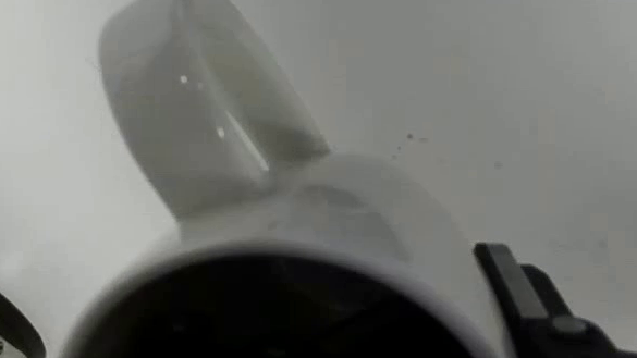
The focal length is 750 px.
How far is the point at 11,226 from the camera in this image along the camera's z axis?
1.993 feet

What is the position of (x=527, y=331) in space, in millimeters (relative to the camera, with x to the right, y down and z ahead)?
(35, 26, 124)

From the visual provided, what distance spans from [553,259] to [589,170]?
6.0cm

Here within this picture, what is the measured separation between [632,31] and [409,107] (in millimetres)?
102

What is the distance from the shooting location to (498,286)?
0.470 ft

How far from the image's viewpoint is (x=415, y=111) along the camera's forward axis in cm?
34.3

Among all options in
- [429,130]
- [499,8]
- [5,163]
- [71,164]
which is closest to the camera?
[499,8]

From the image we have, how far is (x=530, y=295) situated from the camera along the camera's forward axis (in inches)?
5.46

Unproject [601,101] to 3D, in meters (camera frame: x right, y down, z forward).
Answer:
(0.113, -0.031, 0.298)

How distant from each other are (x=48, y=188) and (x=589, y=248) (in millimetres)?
376

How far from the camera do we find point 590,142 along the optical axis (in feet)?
1.023

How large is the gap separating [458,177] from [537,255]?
56 mm

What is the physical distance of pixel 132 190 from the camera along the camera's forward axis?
49.0 cm

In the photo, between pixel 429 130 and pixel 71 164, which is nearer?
pixel 429 130

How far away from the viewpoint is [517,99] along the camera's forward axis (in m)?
0.315

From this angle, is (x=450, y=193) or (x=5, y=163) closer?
(x=450, y=193)

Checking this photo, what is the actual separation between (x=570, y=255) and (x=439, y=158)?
0.257 feet

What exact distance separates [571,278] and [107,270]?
0.361m

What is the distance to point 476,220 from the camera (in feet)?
1.210

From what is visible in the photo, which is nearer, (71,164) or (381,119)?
(381,119)

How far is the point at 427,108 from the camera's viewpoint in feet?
1.113

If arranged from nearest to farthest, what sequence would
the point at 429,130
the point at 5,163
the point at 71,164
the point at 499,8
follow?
the point at 499,8 → the point at 429,130 → the point at 71,164 → the point at 5,163

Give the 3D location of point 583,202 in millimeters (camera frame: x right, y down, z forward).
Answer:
(118, 11, 333)
